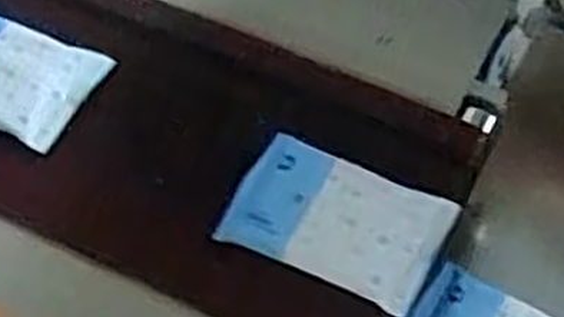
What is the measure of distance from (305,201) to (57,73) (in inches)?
8.00

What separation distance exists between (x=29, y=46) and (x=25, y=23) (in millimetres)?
24

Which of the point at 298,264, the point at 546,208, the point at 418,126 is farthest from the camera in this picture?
the point at 546,208

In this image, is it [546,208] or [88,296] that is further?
[546,208]

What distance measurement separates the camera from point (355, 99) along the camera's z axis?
2.428 ft

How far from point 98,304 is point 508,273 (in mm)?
298

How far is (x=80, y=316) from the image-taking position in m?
0.661

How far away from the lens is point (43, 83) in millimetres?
737

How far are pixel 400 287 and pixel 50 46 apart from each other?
30.5cm

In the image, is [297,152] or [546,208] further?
[546,208]

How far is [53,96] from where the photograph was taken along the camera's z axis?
0.735 m

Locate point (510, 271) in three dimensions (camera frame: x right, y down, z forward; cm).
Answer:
(16.8, 8.3, 77.2)

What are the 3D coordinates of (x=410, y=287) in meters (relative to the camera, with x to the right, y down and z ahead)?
(0.079, 0.079, 0.648)

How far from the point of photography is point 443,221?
65.9 cm

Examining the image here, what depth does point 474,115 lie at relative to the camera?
72.4 centimetres

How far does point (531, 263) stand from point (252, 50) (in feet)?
0.848

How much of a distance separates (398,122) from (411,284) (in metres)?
0.132

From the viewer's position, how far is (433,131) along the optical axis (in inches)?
28.53

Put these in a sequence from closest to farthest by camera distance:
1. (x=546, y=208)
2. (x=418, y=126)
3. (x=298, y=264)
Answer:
(x=298, y=264), (x=418, y=126), (x=546, y=208)

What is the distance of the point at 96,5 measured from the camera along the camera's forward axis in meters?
0.787

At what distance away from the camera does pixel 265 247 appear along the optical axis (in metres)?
0.667

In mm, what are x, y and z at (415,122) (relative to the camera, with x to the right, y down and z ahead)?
(93, -25, 729)
